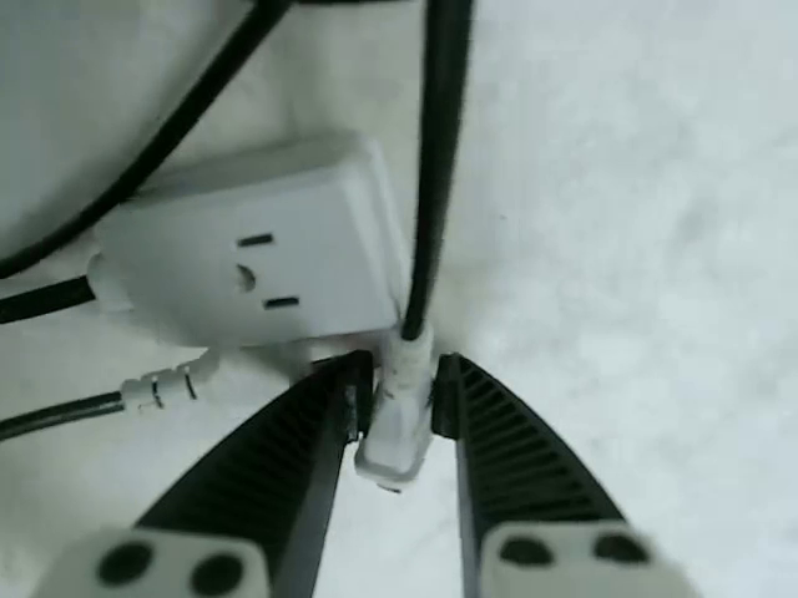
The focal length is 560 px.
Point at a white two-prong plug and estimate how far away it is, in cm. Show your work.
Location: (397, 422)
Edge pixels: (376, 397), (431, 410)
Span in the image = sqrt((431 - 376)^2 + (410 - 397)^2) = 57 px
Physical span: about 1.2 cm
Depth = focal length * physical span / span in the image = 560 * 1.2 / 57 = 11.8 cm
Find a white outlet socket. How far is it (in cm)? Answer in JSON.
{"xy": [249, 268], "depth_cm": 9.2}
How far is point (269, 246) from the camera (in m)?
0.089
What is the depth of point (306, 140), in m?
0.100
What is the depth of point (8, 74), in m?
0.097
